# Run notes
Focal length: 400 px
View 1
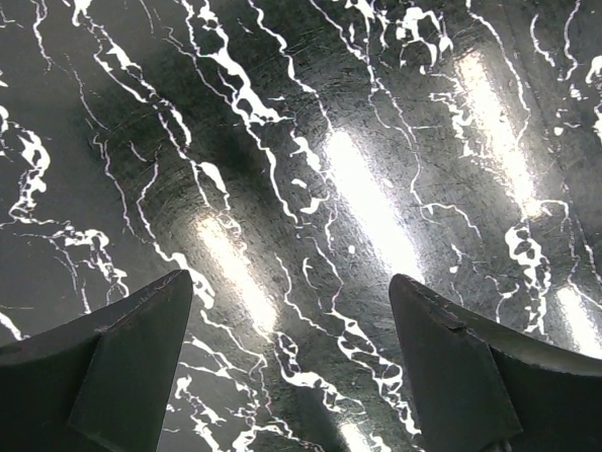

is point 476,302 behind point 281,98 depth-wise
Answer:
Yes.
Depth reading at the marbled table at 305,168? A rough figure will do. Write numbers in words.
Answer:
Thirty centimetres.
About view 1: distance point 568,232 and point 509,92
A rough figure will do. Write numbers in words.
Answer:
Thirteen centimetres.
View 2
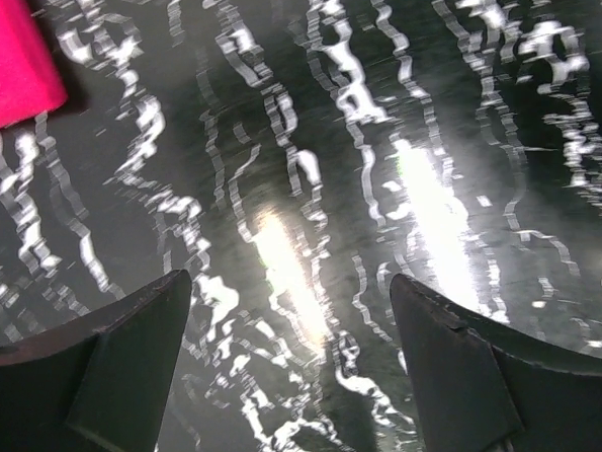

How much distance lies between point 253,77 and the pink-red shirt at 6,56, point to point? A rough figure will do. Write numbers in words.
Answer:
Seventeen centimetres.
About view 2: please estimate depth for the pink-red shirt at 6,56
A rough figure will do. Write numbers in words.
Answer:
Twenty-seven centimetres.
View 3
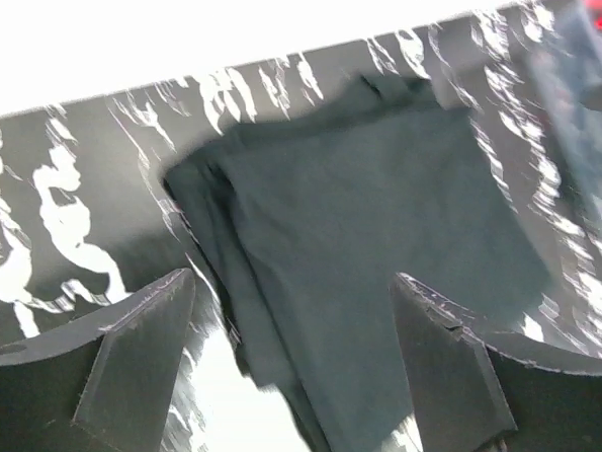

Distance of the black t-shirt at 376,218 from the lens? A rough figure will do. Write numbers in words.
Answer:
Thirty-one centimetres.
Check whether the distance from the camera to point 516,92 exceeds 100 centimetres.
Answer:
No.
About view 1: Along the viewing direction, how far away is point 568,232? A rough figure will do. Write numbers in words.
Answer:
Thirty-four centimetres.
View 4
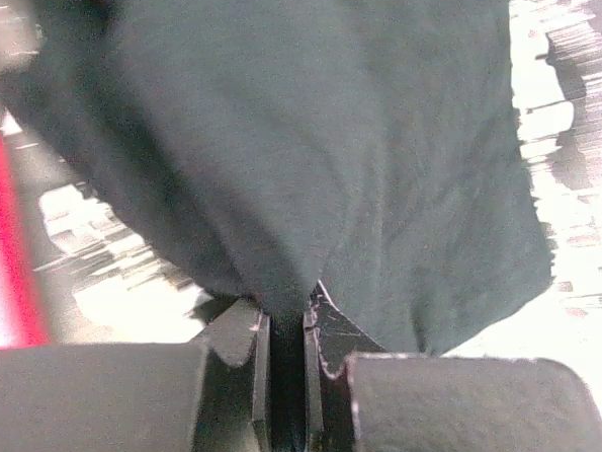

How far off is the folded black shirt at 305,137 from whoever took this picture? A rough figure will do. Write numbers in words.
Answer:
Eighteen centimetres.
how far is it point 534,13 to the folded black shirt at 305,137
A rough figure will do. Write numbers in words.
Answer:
Twenty-one centimetres.
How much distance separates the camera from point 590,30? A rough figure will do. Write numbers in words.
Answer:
Twenty-eight centimetres.
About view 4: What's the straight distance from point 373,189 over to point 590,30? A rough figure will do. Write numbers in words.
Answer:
Twenty-one centimetres.
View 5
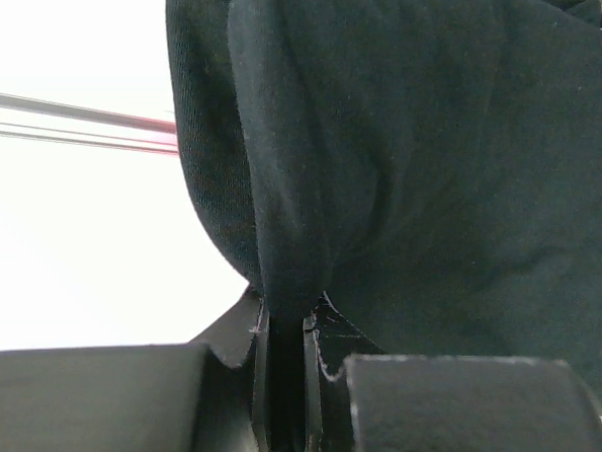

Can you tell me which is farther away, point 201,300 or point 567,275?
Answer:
Point 201,300.
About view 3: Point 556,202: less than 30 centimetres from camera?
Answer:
No.
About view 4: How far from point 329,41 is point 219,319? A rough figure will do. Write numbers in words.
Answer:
Sixteen centimetres.
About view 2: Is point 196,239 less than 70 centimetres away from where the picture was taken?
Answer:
Yes.
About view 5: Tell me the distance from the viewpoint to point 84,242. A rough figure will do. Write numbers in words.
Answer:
Twenty-seven centimetres.
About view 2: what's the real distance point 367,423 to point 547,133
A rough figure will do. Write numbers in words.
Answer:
Twenty-seven centimetres.
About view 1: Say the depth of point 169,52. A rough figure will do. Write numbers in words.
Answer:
Twenty-seven centimetres.
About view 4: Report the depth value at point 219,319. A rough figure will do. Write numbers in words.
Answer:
Ten centimetres.
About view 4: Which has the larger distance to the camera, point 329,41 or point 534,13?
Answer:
Point 534,13.
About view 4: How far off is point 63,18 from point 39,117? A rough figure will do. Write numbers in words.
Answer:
Five centimetres.
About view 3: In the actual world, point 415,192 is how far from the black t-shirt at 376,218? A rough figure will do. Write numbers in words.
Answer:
Five centimetres.
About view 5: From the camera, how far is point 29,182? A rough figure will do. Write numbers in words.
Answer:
Twenty-five centimetres.
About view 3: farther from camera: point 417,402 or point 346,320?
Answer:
Point 346,320.
